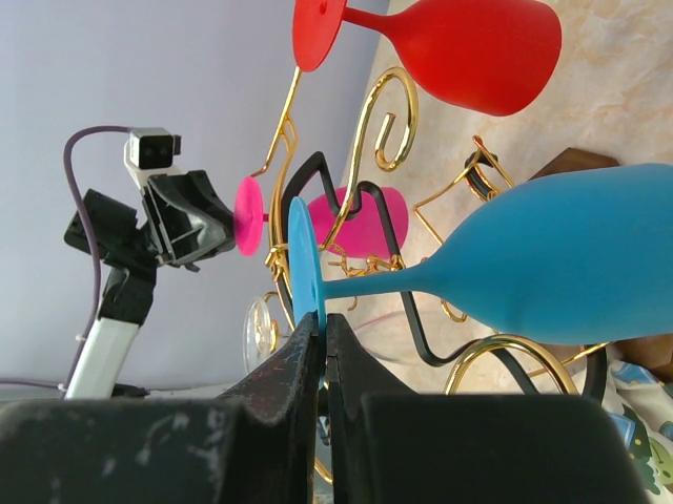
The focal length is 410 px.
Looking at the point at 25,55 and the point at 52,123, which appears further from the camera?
the point at 52,123

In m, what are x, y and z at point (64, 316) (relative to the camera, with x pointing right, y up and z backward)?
(-0.575, -0.129, -0.862)

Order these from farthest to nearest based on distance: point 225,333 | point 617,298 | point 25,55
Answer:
1. point 225,333
2. point 25,55
3. point 617,298

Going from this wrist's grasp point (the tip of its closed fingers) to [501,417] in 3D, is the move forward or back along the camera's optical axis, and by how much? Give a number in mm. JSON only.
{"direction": "back", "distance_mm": 116}

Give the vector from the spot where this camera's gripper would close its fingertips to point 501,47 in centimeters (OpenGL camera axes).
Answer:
(11.0, 15.4, -11.4)

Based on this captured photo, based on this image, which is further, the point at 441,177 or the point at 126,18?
the point at 126,18

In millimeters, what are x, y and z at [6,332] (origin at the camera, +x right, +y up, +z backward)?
(-676, -158, -835)

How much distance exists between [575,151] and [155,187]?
1.370 feet

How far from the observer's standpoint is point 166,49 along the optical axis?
0.713 meters

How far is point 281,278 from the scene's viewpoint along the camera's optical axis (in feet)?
0.814

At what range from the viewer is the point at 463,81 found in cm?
28.6

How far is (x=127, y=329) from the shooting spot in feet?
1.793

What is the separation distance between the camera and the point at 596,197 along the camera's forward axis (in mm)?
144

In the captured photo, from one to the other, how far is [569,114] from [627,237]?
0.323 metres

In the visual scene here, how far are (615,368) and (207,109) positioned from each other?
0.750 m

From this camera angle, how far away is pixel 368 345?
2.347 feet

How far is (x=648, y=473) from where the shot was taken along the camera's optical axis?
0.922 ft

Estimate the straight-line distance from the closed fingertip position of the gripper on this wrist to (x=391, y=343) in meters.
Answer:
0.525

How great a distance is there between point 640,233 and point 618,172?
1.25 inches

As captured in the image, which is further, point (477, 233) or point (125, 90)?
point (125, 90)

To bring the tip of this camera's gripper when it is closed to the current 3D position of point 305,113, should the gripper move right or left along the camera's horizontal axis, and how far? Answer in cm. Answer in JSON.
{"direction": "left", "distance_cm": 5.8}

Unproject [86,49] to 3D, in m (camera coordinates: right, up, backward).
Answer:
(-0.414, 0.342, -0.675)

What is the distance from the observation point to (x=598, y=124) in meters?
0.371

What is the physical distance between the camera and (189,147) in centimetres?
79.9

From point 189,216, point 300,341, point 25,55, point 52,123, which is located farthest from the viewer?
point 52,123

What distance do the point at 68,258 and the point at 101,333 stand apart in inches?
14.66

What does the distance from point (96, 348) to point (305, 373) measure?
0.560m
